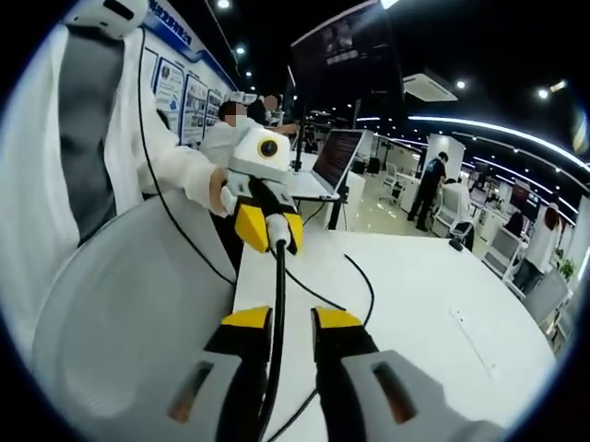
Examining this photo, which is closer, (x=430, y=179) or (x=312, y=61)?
(x=312, y=61)

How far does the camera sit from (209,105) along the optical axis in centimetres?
282.9

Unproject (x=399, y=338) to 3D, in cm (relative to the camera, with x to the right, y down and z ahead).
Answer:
(22.6, 25.1, 31.9)

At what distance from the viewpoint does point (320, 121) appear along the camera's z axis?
14.438 ft

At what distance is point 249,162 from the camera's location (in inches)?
9.03

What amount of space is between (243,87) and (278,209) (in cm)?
523.2

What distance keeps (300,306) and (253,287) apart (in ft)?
0.383

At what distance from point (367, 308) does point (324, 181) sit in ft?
1.622

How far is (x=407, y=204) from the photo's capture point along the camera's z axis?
12.027 ft

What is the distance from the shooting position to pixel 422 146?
182.39 inches

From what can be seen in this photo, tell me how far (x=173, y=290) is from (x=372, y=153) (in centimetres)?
589.2

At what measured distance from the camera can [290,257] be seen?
55.1 cm

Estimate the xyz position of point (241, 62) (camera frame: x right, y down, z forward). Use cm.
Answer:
(-108.0, -327.9, 286.2)

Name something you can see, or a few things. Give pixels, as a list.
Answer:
- cable (277, 286)

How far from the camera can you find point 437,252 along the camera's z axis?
70.1 centimetres

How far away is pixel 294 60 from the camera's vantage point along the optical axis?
2.368 ft

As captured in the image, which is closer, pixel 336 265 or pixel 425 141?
pixel 336 265

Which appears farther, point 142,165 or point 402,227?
point 402,227
